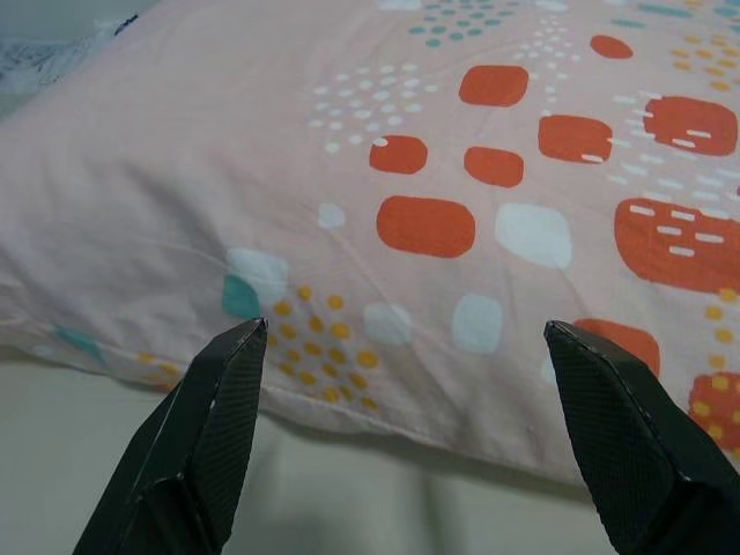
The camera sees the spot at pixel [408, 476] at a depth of 23 cm.
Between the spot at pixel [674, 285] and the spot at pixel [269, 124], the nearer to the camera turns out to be the spot at pixel [674, 285].
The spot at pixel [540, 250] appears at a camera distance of 17 cm.
